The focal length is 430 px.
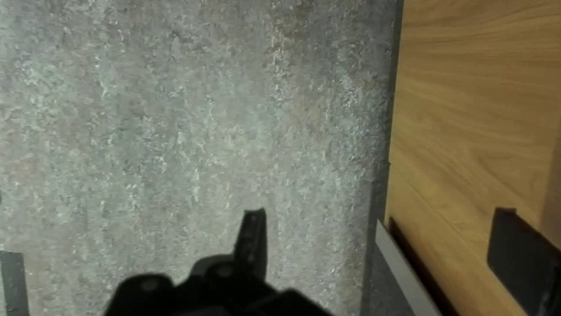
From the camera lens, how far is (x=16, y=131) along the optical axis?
2.792ft

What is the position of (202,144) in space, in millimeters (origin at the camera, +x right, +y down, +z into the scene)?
(-155, -27, 859)

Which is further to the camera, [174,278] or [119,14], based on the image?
[174,278]

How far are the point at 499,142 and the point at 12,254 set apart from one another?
3.128 ft

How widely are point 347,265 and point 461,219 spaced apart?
0.492 meters

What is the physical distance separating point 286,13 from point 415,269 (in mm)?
508

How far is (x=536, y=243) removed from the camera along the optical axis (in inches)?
5.04

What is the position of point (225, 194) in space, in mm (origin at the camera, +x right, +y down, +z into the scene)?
(-113, 76, 884)

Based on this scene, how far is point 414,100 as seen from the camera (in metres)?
0.636

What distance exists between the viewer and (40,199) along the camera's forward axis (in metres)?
0.885

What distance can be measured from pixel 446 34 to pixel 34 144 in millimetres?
774

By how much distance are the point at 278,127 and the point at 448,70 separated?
15.61 inches

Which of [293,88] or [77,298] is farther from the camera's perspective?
[77,298]

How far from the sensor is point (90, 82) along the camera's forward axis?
0.831m

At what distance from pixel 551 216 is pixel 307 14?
0.599 metres

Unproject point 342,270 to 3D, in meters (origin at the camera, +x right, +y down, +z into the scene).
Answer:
(0.136, 0.248, 0.929)

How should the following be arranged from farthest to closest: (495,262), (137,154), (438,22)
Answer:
(137,154)
(438,22)
(495,262)

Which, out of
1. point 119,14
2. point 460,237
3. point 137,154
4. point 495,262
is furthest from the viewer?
point 137,154

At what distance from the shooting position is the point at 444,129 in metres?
0.521

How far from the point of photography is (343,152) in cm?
86.5

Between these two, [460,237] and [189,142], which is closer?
[460,237]

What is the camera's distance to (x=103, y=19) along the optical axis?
0.804 m

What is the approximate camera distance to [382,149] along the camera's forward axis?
0.866 m
